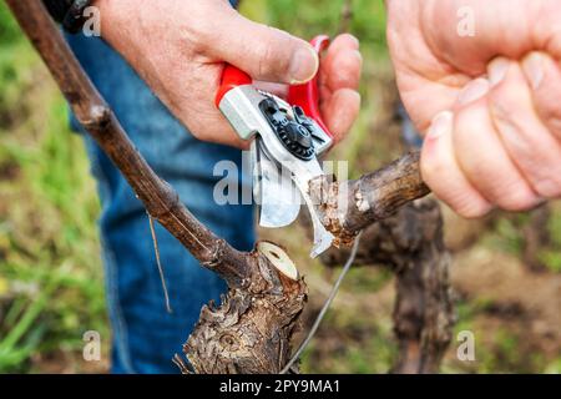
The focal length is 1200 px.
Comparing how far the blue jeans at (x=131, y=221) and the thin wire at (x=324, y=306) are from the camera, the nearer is the thin wire.
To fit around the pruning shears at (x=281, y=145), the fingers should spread 5.2cm.
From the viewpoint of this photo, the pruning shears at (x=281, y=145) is 77.3cm away.
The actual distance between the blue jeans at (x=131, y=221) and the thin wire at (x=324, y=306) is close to 23.5cm.
